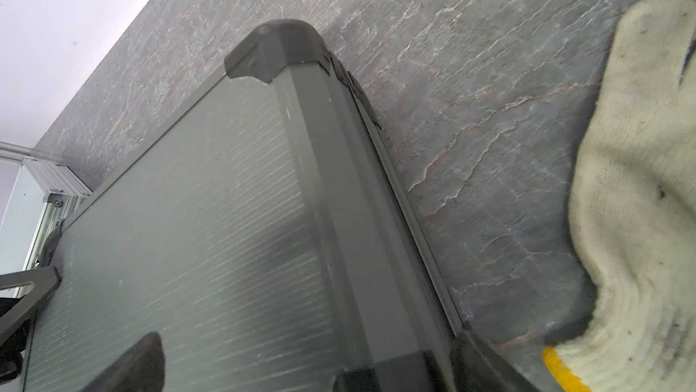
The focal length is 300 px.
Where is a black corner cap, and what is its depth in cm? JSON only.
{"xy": [284, 42], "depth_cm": 14.4}
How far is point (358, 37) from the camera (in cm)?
24.7
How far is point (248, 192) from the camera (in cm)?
13.4
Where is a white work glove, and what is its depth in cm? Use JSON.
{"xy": [642, 373], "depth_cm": 11.8}
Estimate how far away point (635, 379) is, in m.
0.119
